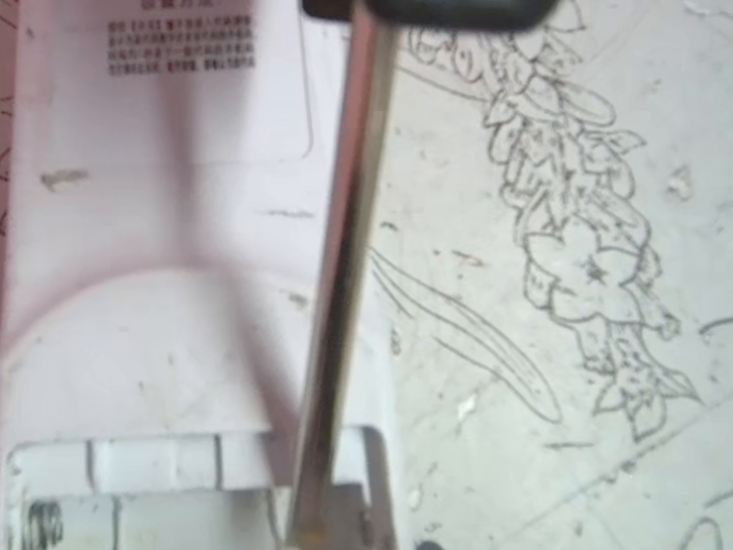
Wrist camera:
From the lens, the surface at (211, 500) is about 10 centimetres away.
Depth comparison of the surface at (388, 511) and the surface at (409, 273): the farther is the surface at (409, 273).
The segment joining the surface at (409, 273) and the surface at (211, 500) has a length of 5 centimetres.
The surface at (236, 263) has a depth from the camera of 9 centimetres.
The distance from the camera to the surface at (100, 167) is 9 centimetres.
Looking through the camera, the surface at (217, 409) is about 9 centimetres away.
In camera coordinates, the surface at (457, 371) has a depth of 12 centimetres.
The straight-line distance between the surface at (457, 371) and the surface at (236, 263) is 4 centimetres.
